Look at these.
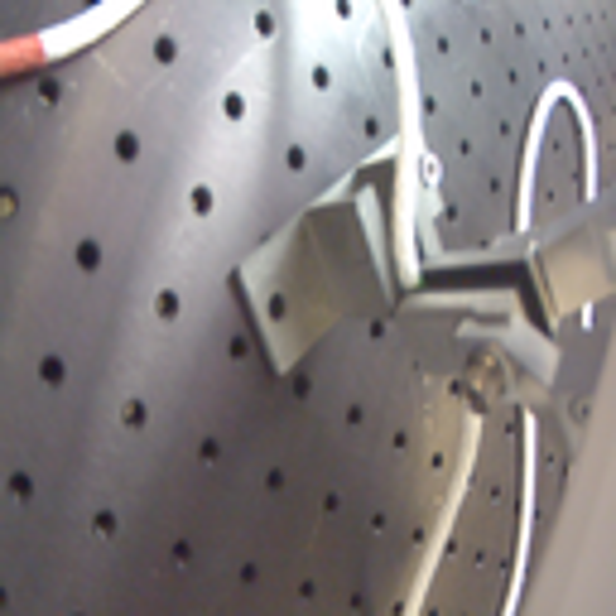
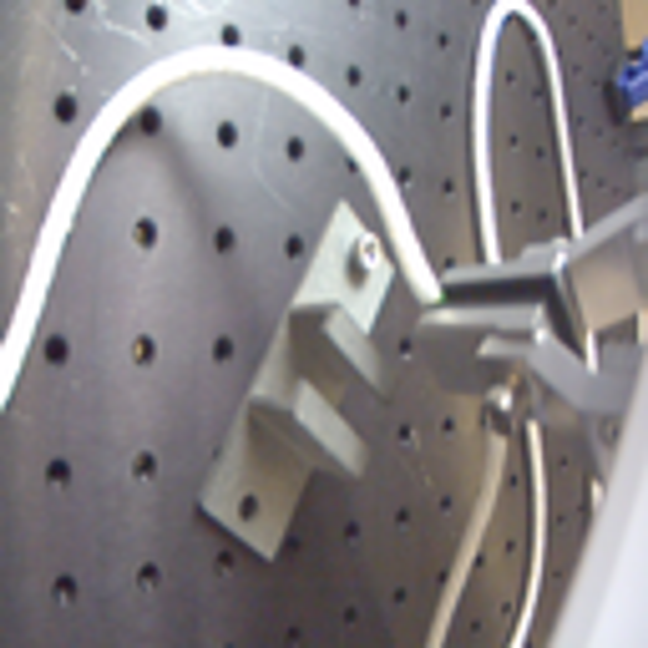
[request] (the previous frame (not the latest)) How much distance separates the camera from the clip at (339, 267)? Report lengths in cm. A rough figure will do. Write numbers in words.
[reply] Sixteen centimetres.
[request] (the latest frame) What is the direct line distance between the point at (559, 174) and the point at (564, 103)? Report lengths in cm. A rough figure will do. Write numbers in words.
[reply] Three centimetres.
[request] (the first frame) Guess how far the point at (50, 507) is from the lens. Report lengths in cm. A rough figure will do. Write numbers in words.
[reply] Twelve centimetres.
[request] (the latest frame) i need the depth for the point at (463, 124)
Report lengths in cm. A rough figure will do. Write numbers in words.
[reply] Twenty-two centimetres.
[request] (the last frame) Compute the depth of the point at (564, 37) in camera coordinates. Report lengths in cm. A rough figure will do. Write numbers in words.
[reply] Twenty-seven centimetres.
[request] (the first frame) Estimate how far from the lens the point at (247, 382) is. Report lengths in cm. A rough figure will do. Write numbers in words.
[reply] Fifteen centimetres.
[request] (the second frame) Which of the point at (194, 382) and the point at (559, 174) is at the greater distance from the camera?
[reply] The point at (559, 174).
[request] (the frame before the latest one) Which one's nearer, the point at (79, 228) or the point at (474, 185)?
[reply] The point at (79, 228).
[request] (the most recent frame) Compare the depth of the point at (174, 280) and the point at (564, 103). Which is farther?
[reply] The point at (564, 103).
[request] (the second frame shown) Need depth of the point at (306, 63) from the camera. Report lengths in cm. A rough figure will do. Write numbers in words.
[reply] Seventeen centimetres.
